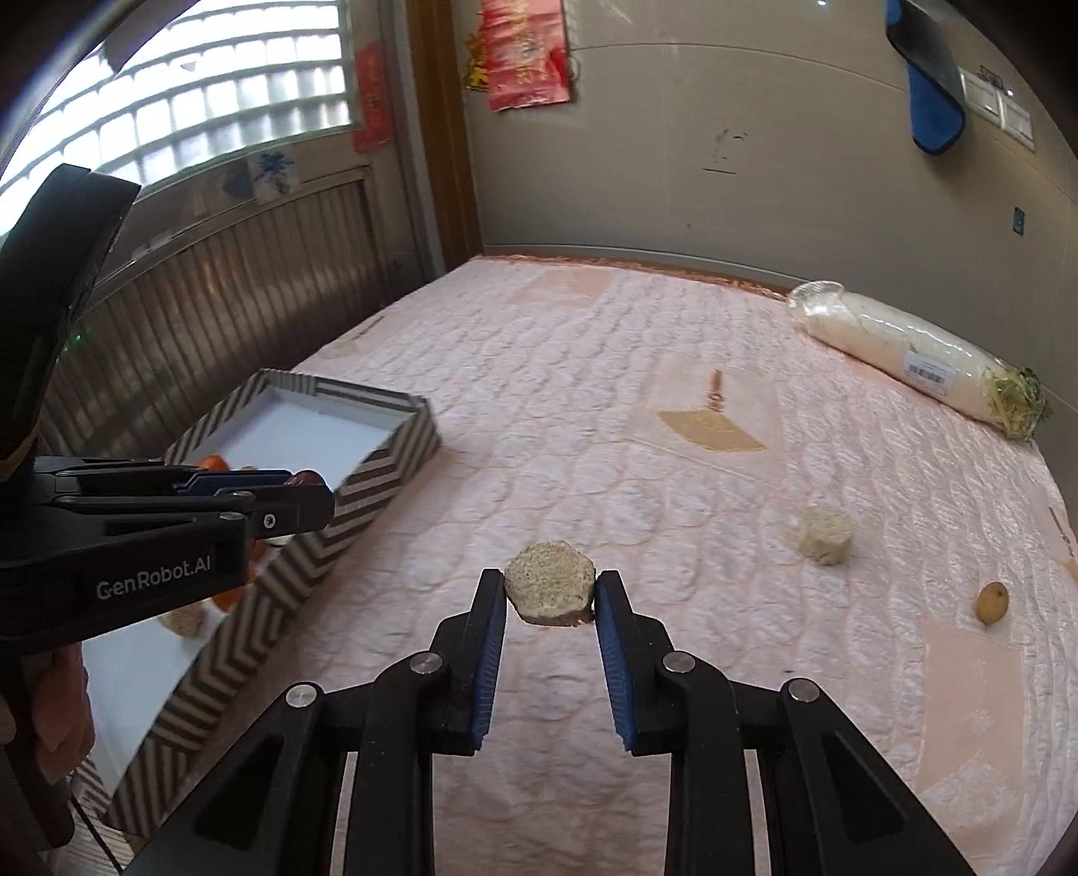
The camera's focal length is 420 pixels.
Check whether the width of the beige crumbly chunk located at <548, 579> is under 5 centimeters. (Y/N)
Y.
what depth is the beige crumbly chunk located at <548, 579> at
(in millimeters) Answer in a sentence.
From the viewpoint of this photo, the beige crumbly chunk located at <548, 579> is 115 millimeters away.
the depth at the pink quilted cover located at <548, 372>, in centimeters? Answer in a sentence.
Looking through the camera, the pink quilted cover located at <548, 372> is about 32.2 centimeters away.
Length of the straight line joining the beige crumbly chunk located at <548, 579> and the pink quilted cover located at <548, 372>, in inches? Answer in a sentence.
The distance separating the beige crumbly chunk located at <548, 579> and the pink quilted cover located at <548, 372> is roughly 9.3 inches.
